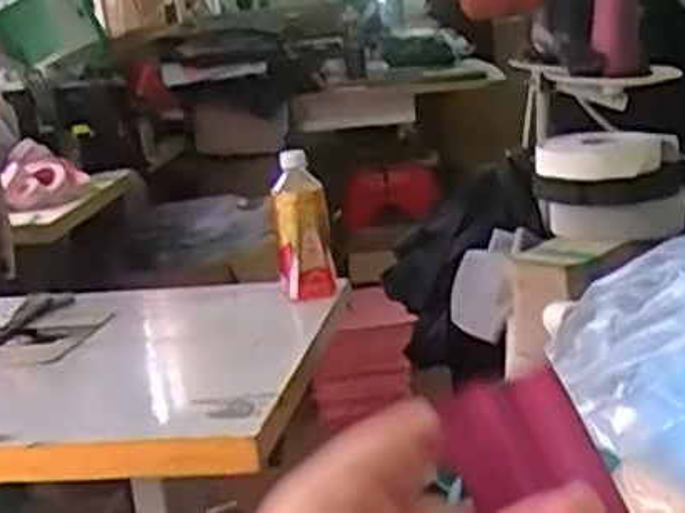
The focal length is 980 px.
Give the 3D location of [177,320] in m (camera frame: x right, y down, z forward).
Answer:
(-0.211, 0.082, 1.264)

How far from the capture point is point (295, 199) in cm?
120.0

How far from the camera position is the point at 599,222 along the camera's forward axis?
0.98 metres

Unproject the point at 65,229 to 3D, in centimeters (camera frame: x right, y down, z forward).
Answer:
(-53.0, -5.3, 189.8)

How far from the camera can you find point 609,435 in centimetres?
47.4

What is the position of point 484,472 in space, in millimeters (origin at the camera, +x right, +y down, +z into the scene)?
(43, 65, 294)

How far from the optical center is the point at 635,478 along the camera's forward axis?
48.1cm

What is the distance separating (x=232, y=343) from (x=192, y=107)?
4.666 ft

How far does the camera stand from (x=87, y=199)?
77.50 inches

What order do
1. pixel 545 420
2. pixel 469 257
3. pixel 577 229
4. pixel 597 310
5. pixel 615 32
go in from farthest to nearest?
pixel 469 257, pixel 577 229, pixel 615 32, pixel 597 310, pixel 545 420

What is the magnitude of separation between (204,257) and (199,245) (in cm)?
3.2

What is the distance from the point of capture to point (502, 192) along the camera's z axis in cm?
117.6

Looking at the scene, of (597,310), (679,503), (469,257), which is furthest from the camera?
(469,257)

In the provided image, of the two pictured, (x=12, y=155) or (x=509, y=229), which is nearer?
(x=509, y=229)

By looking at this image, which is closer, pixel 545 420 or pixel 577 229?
pixel 545 420

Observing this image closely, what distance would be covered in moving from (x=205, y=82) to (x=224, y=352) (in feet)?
5.23

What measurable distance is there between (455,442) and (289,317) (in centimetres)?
97.8

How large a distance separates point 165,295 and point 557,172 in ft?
1.81

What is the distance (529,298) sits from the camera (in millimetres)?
920

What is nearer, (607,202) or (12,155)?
(607,202)

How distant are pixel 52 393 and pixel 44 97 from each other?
145.9 cm

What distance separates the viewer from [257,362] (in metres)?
1.31

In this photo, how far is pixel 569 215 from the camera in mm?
981
